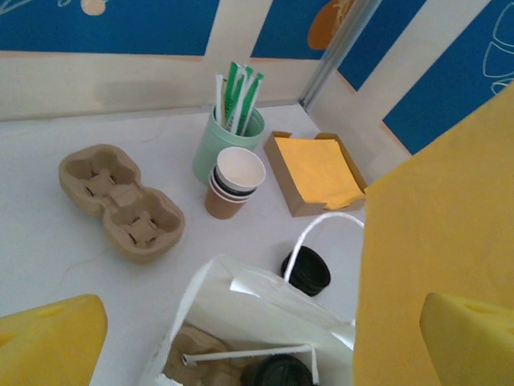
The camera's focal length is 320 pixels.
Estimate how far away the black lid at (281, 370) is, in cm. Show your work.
True span ≈ 6.5 cm
Opposite edges: (256, 370), (309, 370)
Span in the image = 309 − 256 = 53 px
Depth = focal length × true span ÷ span in the image = 320 × 6.5 ÷ 53 = 39.2 cm
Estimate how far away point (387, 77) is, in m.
0.809
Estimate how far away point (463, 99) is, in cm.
68.7
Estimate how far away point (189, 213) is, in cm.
60.5
